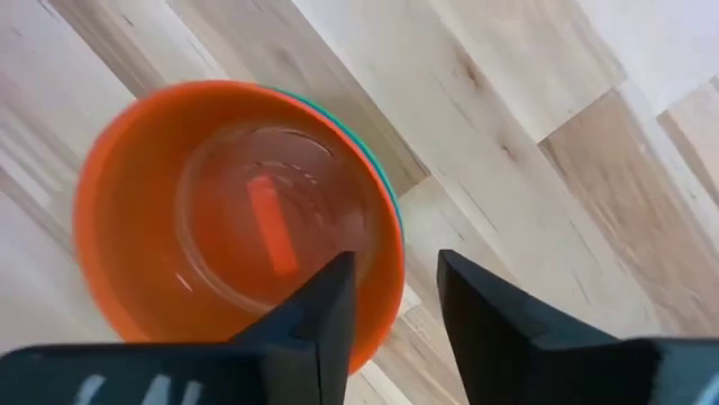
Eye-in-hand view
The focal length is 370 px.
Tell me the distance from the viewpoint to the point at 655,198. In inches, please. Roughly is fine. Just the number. 6
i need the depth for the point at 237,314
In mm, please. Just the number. 168
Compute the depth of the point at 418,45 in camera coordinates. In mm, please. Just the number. 158
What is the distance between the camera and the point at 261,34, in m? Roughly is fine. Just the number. 0.16
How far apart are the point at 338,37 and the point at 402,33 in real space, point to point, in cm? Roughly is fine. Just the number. 3
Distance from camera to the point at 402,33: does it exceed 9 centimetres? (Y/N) Y
